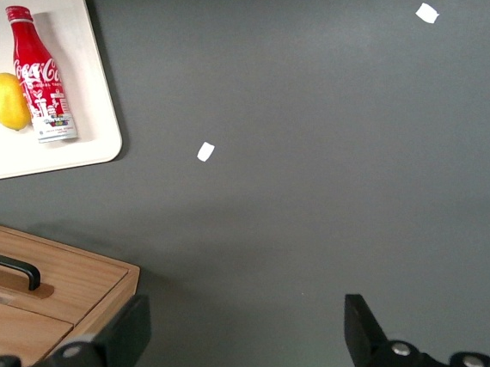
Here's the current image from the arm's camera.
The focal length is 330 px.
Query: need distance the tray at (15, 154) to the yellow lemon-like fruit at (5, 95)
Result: 10.8 cm
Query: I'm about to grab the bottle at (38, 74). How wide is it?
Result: 5.3 cm
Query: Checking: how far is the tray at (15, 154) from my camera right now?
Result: 53.5 cm
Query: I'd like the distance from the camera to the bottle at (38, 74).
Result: 46.0 cm
